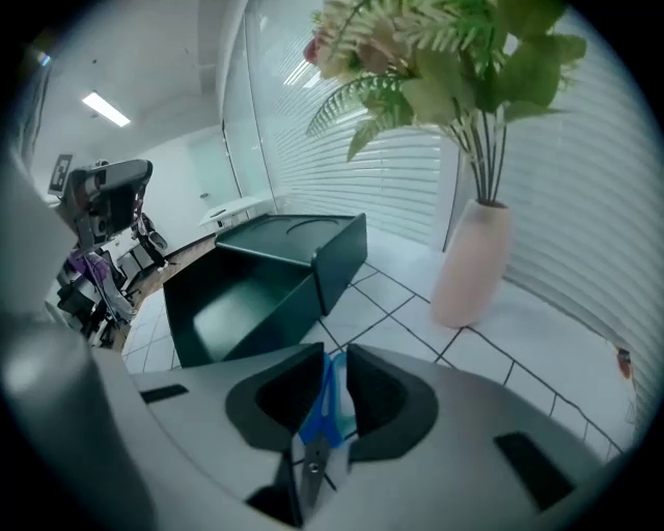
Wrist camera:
From the viewpoint of this photo, the container at pixel [259, 279] is 0.252 meters away.
Of the surface at [418, 292] and the surface at [213, 179], the camera is closer to the surface at [418, 292].
The surface at [282, 145] is at a depth of 0.648 meters.
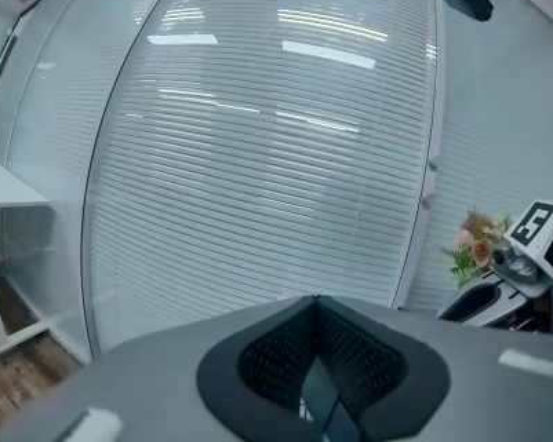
From the viewpoint of this photo, the surface at [230, 98] is 0.549 meters away.
The surface at [155, 125] is at a depth of 0.599 meters.
